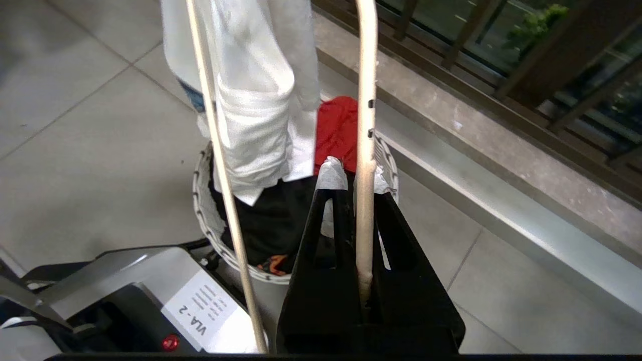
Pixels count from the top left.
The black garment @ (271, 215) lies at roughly 0.593 metres from the camera.
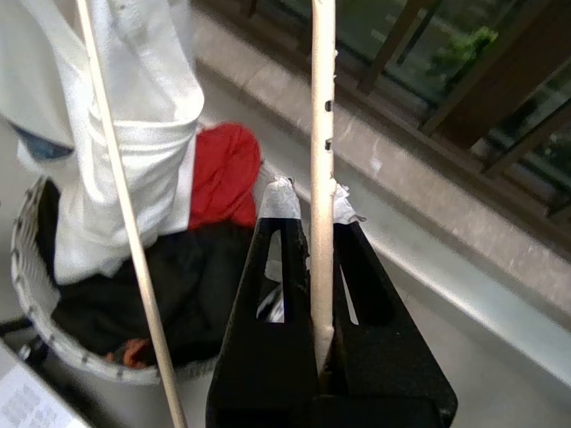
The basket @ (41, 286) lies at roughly 0.531 metres from the camera.
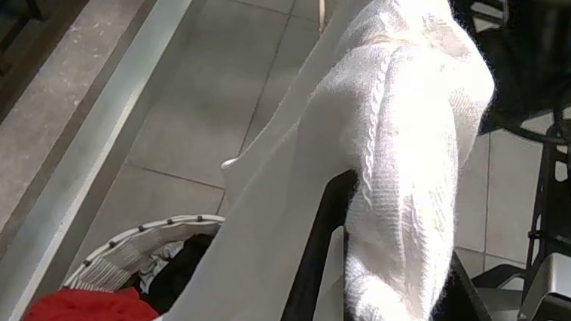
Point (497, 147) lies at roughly 1.228 metres from the camera.
